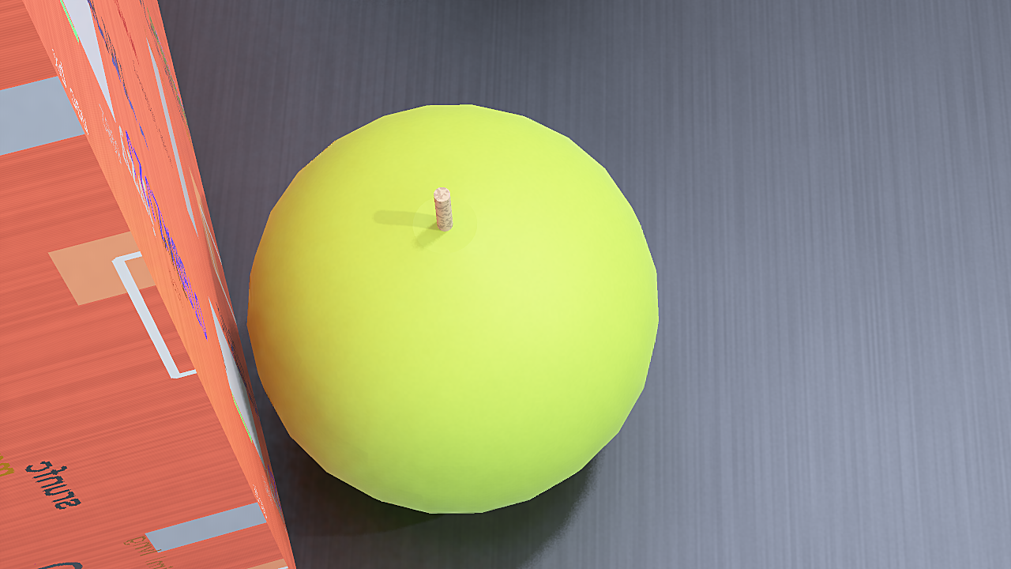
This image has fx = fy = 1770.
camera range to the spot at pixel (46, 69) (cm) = 15.3
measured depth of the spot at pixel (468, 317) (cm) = 27.5
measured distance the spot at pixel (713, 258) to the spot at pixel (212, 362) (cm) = 12.9
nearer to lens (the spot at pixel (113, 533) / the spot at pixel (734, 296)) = spot at pixel (113, 533)
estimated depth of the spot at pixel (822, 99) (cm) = 36.3
